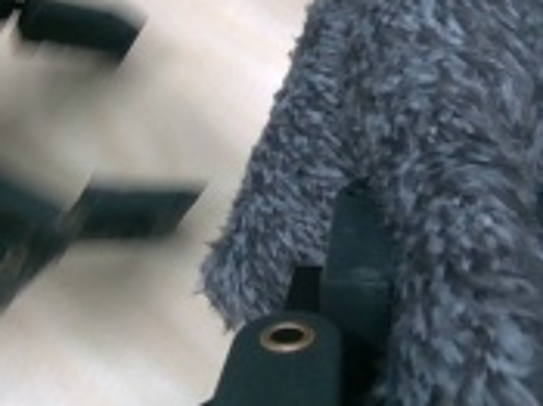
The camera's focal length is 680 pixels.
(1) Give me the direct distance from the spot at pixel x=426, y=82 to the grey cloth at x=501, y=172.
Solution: 1.9 cm.
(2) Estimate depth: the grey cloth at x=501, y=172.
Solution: 8.4 cm.
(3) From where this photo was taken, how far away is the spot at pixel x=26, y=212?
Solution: 18.9 cm.
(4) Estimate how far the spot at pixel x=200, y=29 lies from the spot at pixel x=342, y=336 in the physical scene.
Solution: 23.1 cm.
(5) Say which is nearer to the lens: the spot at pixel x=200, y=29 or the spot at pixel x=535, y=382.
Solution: The spot at pixel x=535, y=382.
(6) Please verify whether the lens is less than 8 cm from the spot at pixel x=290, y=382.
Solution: Yep.
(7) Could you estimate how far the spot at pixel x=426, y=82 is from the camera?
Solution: 9.6 cm.
